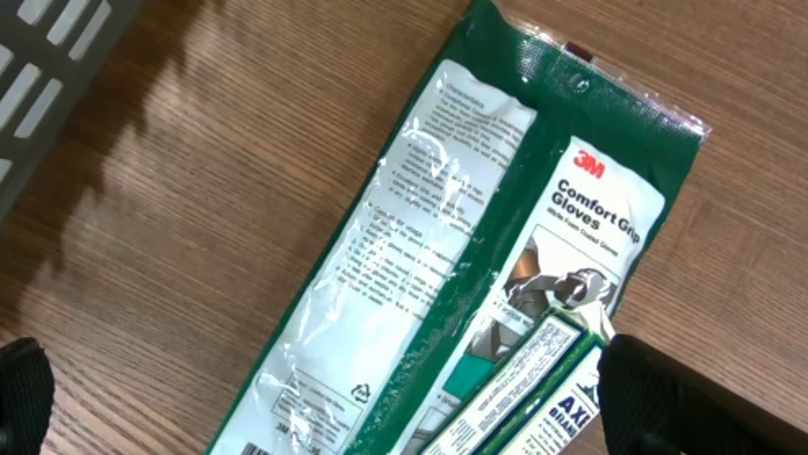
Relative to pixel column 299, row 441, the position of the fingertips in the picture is higher.
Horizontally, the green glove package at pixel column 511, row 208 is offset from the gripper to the right.
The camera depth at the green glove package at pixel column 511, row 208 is 0.240m.
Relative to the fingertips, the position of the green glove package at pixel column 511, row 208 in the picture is higher.
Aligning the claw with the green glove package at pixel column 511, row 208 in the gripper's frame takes 0.082m right and 0.045m down.
